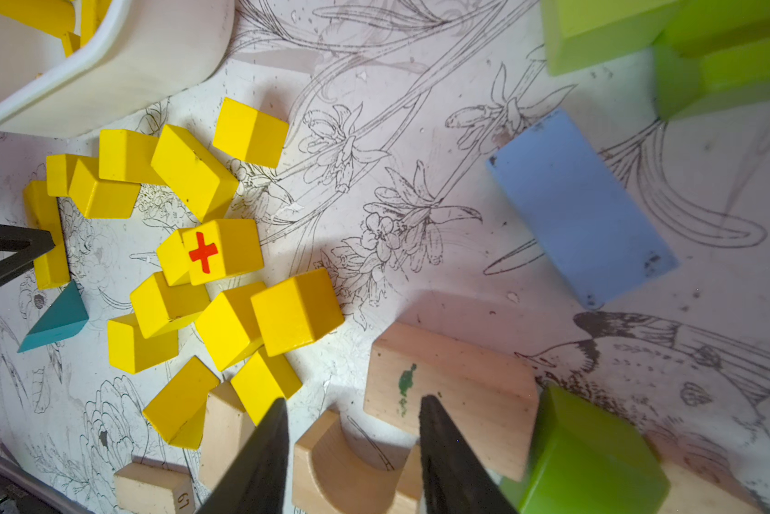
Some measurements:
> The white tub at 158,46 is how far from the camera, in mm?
155 millimetres
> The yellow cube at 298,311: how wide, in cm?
4.0 centimetres
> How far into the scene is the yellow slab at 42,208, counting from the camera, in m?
0.278 metres
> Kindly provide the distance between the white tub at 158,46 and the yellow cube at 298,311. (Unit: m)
0.142 metres
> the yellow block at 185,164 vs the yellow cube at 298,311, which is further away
the yellow block
